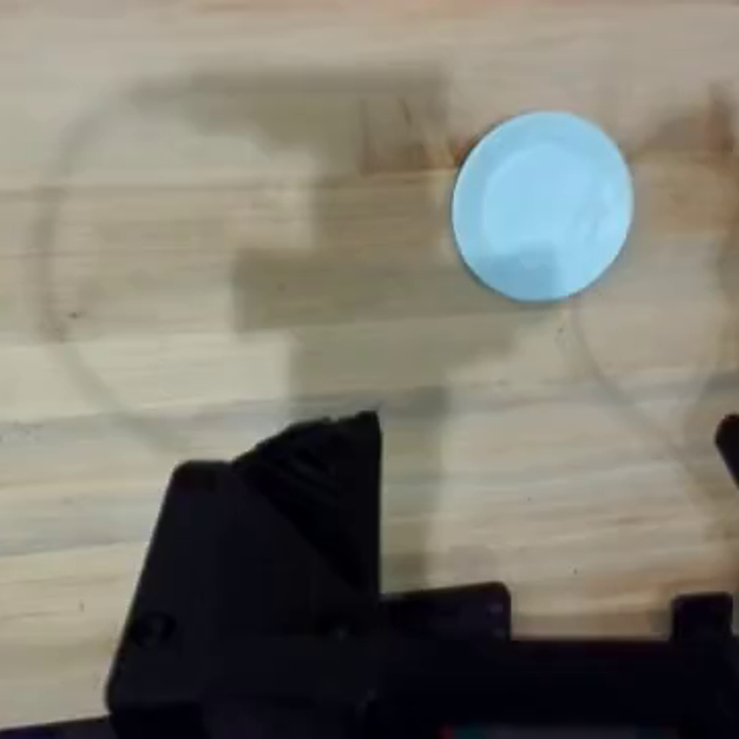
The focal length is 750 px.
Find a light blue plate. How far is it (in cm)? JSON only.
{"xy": [542, 206], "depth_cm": 46.1}
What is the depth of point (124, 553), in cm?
49.1
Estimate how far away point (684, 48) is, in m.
0.454
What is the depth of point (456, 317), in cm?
47.7
